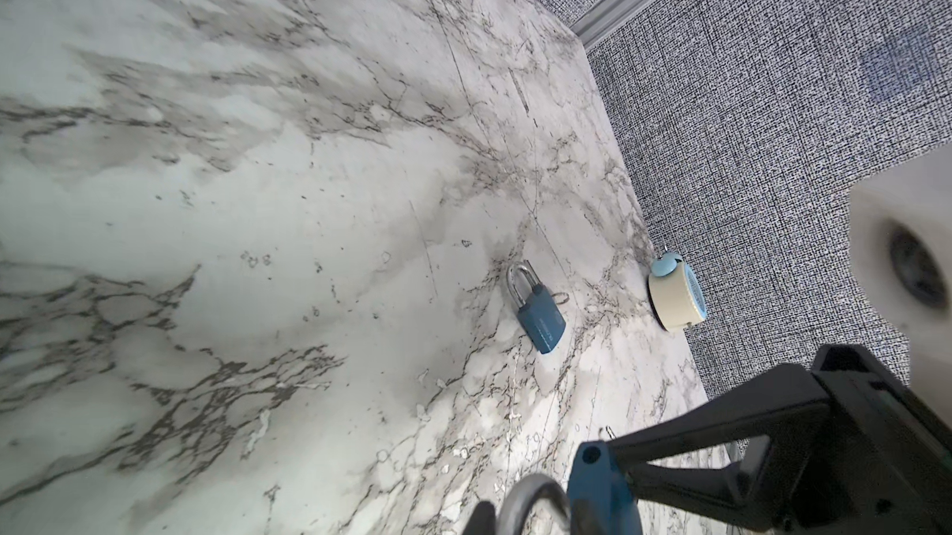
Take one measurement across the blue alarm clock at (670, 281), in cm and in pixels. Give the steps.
True span ≈ 9.4 cm
Opposite edges: (661, 256), (686, 326)
Span in the image = √((686 - 661)² + (326 - 256)²) = 74 px
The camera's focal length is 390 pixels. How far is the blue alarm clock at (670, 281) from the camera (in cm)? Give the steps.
Depth = focal length · true span / span in the image = 390 · 9.4 / 74 = 49.5 cm
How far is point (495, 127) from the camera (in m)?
0.324
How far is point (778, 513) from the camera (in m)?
0.149
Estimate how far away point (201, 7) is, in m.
0.158
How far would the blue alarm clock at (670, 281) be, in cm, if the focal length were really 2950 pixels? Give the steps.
Depth = focal length · true span / span in the image = 2950 · 9.4 / 74 = 374.7 cm
